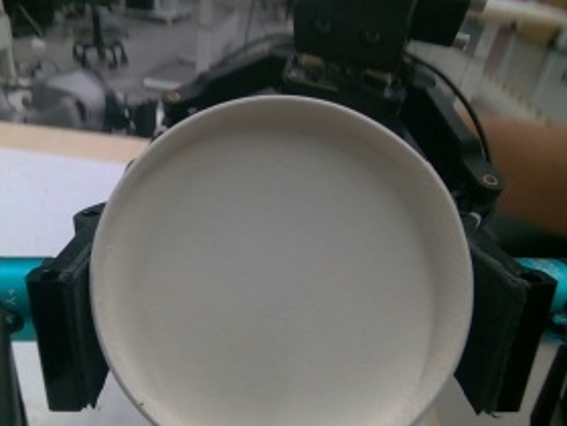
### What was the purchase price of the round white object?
The price of the object cannot be determined from the photograph.

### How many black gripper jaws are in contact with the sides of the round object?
Two

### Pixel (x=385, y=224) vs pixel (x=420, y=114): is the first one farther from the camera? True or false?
False.

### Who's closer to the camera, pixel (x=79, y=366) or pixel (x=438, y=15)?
pixel (x=79, y=366)

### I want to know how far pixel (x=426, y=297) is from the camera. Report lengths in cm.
8.5

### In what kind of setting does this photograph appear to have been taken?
An indoor workspace or laboratory

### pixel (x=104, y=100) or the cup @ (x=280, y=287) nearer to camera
cup @ (x=280, y=287)

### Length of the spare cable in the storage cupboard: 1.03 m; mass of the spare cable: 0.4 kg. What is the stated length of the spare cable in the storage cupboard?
1.03 m

